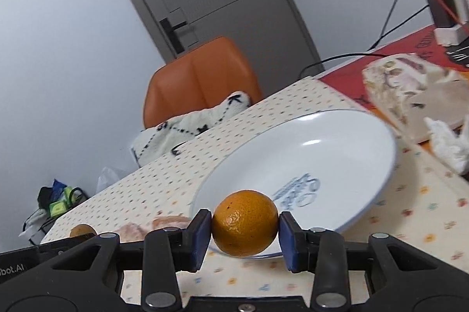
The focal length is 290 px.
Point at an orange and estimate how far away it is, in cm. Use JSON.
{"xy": [245, 217], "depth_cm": 13.0}
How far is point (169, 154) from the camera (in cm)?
60.0
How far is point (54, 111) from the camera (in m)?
1.637
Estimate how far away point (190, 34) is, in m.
1.632
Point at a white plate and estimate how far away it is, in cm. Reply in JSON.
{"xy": [323, 166], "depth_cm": 29.7}
